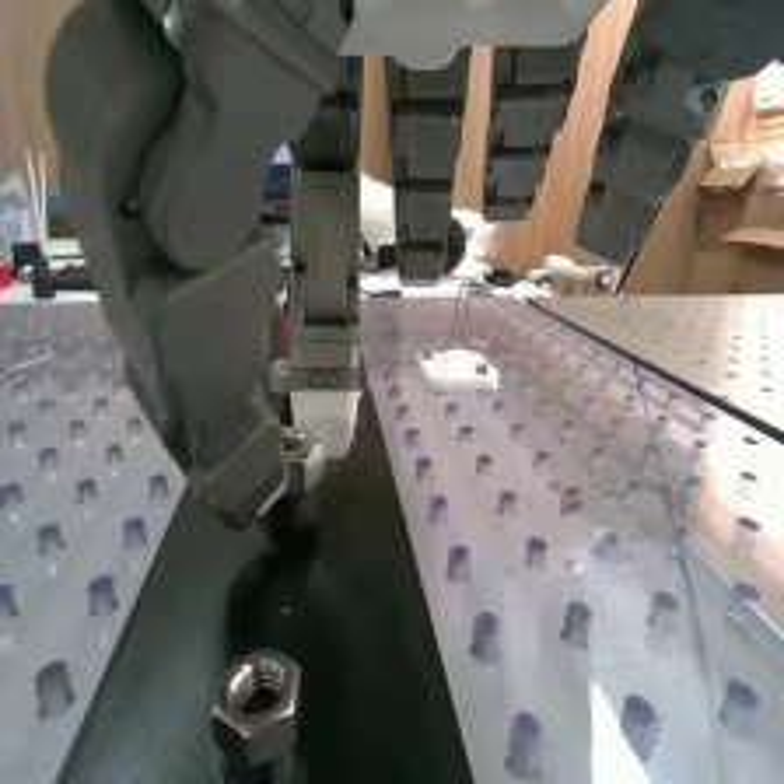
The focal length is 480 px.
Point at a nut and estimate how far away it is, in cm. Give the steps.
Pixel: (253, 715)
Opposite edges: (215, 710), (295, 710)
Span in pixels = 295 − 215 = 80 px
Actual span ≈ 1.2 cm
Distance = focal length × actual span ÷ span in pixels = 480 × 1.2 ÷ 80 = 7.2 cm
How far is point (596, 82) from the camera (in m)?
2.554
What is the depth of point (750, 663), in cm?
11.1
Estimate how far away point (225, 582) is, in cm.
11.6
